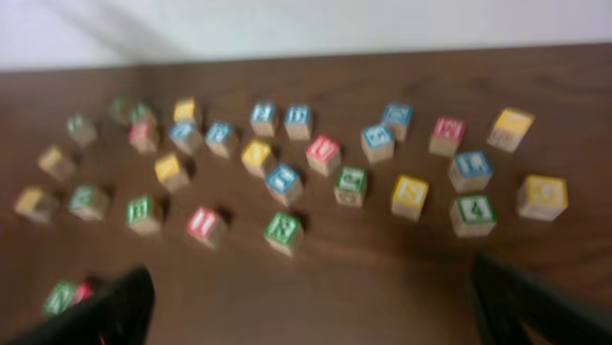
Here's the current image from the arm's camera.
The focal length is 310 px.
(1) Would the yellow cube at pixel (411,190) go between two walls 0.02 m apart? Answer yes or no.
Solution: no
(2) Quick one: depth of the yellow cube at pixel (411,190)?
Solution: 0.323 m
